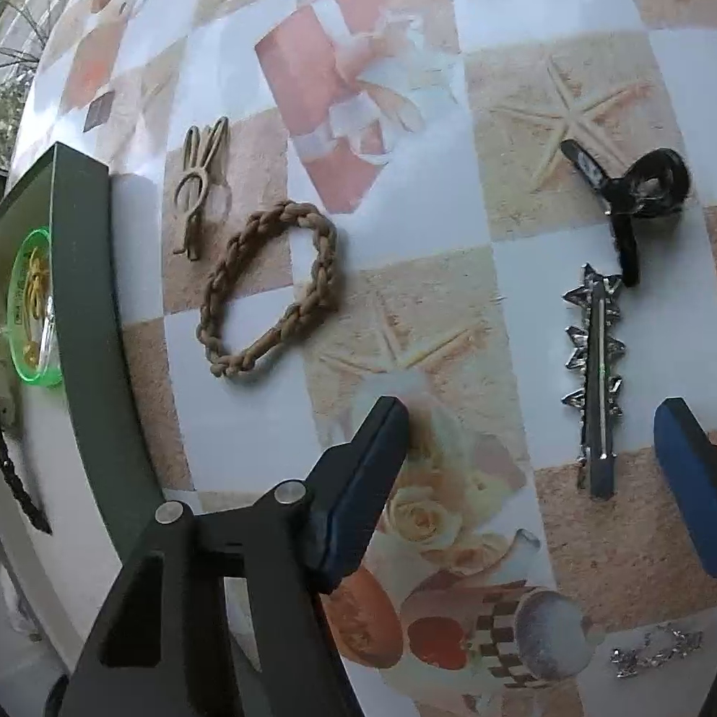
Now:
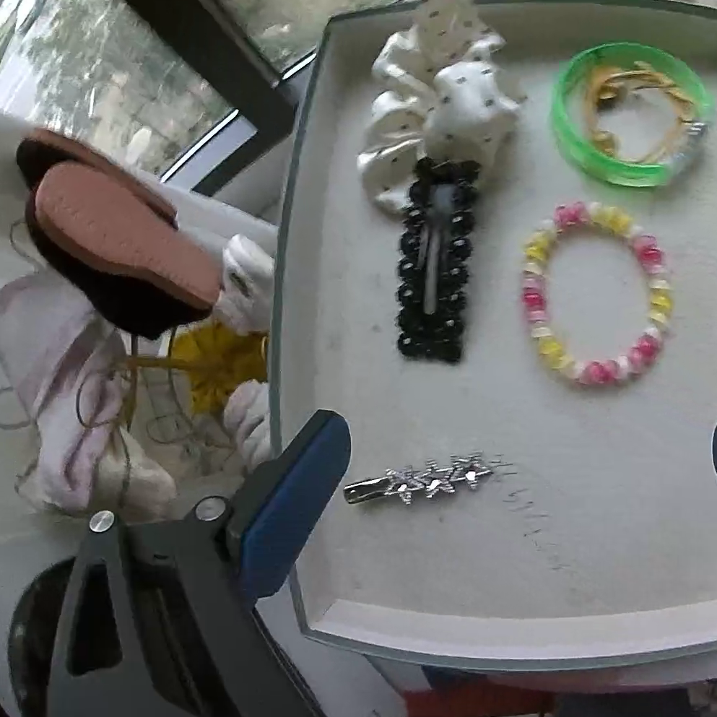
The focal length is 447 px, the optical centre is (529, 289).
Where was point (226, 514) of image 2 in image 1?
on the gripper
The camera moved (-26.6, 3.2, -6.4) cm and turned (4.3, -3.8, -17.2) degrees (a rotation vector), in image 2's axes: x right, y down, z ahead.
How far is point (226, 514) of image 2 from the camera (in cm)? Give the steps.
In image 1: it moves with the camera, so can't triangulate
Depth by eye: about 6.1 cm
